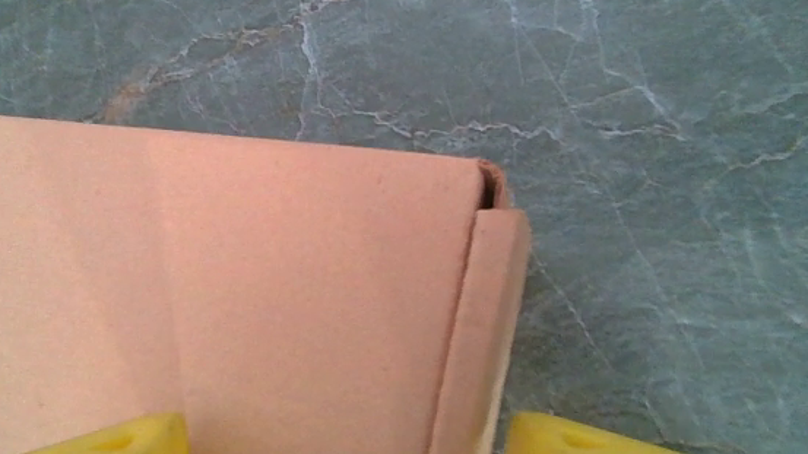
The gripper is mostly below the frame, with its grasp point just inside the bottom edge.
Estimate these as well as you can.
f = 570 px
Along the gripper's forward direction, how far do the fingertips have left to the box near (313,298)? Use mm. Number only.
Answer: 9
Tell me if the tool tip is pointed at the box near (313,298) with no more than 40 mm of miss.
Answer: yes
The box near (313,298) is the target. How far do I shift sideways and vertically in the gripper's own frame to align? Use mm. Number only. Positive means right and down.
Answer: (-6, -22)
